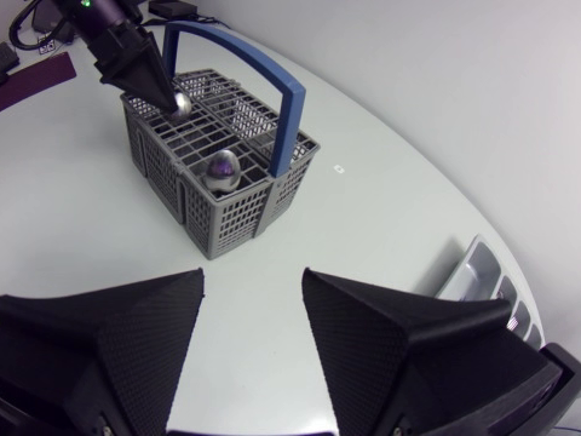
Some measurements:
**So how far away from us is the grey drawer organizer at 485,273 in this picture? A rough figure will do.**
41 cm

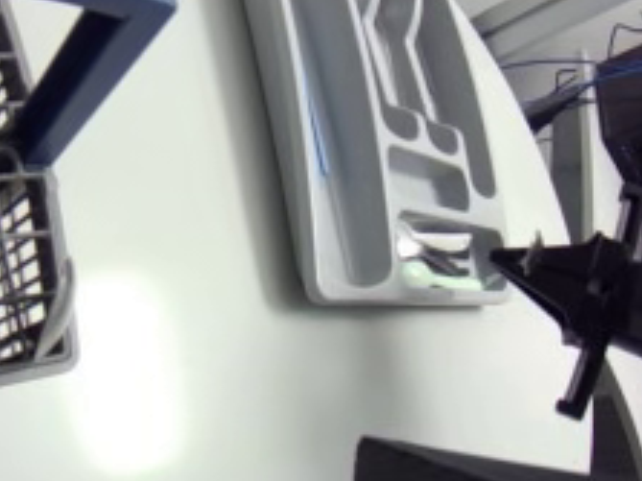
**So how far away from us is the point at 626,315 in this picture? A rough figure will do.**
38 cm

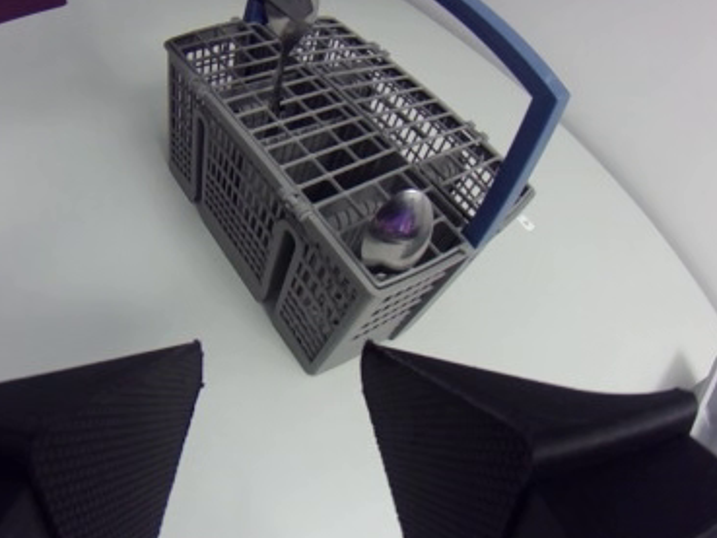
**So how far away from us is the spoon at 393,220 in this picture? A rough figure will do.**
18 cm

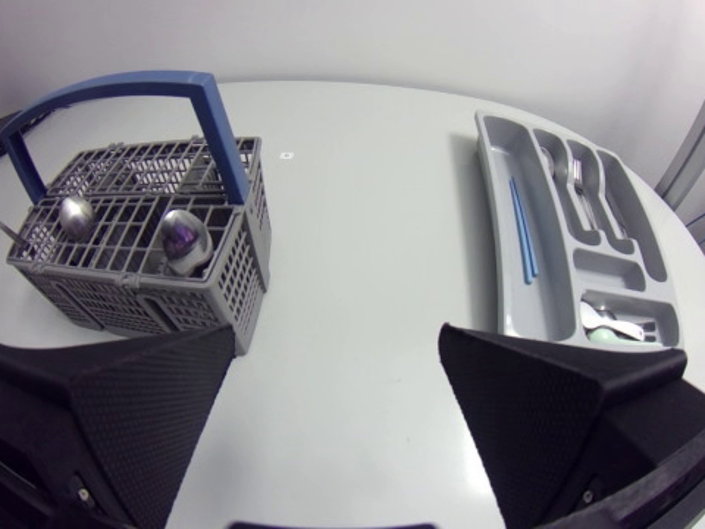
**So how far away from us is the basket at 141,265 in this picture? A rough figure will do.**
18 cm

